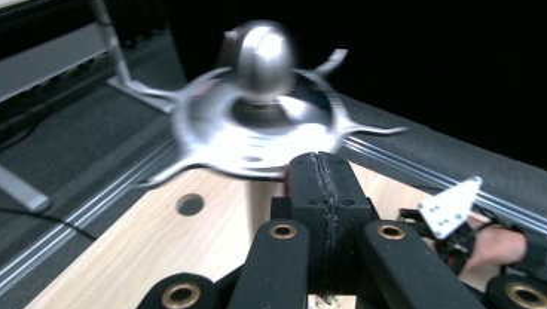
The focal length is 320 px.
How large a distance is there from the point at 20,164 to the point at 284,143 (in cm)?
180.1

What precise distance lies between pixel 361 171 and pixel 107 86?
1.764m

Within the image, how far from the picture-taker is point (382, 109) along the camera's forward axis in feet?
4.883

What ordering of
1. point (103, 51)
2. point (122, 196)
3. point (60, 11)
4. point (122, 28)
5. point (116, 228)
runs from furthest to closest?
point (122, 28), point (103, 51), point (122, 196), point (60, 11), point (116, 228)

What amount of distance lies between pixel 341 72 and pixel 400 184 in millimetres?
957

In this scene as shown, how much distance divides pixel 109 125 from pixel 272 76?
1.784 metres

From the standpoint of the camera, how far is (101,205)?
137.6 cm

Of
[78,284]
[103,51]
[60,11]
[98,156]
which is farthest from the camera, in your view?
[103,51]

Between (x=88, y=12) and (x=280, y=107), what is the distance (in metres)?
1.893

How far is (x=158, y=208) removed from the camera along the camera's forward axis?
1.901 ft

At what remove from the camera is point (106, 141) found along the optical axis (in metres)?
1.623

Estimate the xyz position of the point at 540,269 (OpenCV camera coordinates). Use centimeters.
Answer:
(35.9, 15.5, 41.2)

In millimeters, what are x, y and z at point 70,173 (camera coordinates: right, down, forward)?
(-910, 84, 1486)

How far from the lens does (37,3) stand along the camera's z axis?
3.296 ft

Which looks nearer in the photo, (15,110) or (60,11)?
(60,11)

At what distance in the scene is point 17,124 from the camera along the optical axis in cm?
168.5

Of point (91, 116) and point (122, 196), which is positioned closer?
point (122, 196)

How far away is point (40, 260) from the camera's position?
1.216m

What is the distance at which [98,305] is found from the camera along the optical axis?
467mm

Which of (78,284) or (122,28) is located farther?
(122,28)

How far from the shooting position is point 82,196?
1.403 meters

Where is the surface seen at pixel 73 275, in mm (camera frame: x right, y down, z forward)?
(-301, 183, 496)

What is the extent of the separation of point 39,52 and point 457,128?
74.02 inches
